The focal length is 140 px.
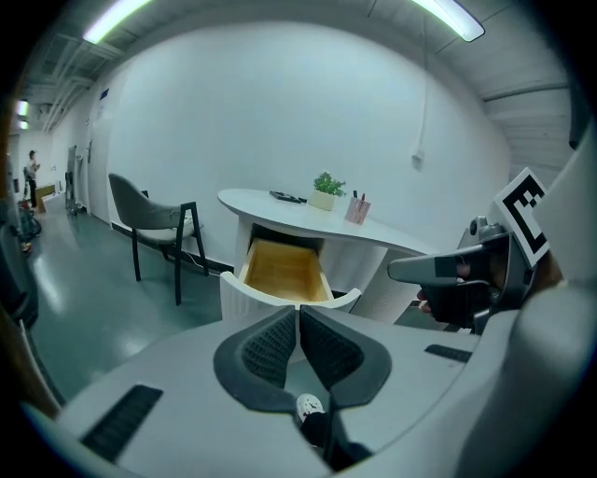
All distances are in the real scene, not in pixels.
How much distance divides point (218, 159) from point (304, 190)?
25.61 inches

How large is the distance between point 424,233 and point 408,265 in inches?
53.23

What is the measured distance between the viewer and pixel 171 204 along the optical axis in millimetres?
953

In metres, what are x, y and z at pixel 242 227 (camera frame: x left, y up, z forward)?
(0.194, 0.029, 0.480)

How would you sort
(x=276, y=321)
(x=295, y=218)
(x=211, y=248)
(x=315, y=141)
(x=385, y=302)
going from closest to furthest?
1. (x=276, y=321)
2. (x=295, y=218)
3. (x=385, y=302)
4. (x=315, y=141)
5. (x=211, y=248)

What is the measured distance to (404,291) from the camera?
65.1 cm

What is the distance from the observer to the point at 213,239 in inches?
41.28

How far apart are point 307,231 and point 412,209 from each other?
1104 millimetres

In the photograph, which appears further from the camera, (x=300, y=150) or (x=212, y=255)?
(x=212, y=255)

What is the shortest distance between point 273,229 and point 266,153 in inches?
28.92

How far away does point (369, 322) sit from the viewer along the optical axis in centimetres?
6.7

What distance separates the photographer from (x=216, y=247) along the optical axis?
1.07 metres

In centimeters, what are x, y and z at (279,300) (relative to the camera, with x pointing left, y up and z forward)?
(2.7, -9.5, 19.5)

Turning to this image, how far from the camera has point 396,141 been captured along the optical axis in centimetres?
78.4

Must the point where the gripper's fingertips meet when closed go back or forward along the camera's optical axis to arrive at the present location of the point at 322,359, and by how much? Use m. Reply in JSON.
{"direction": "back", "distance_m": 0.034}

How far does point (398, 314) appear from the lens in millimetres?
715

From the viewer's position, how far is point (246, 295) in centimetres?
19.2

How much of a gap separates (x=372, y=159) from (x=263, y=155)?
74.2 centimetres

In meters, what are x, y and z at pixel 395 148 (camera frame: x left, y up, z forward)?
(-0.707, 0.625, 0.804)

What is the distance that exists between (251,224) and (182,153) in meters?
1.02

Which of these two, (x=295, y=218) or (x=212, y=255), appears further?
(x=212, y=255)

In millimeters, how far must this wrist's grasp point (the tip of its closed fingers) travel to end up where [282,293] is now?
354

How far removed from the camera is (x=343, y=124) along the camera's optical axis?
2.516 ft

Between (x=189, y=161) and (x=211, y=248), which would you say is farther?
(x=211, y=248)

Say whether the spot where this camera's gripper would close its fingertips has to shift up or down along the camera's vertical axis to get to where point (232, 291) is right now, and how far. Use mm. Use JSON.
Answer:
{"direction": "down", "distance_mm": 35}

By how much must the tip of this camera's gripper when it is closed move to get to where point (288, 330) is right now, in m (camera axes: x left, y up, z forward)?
(0.015, -0.015, -0.020)

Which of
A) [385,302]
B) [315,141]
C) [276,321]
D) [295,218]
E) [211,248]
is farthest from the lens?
[211,248]
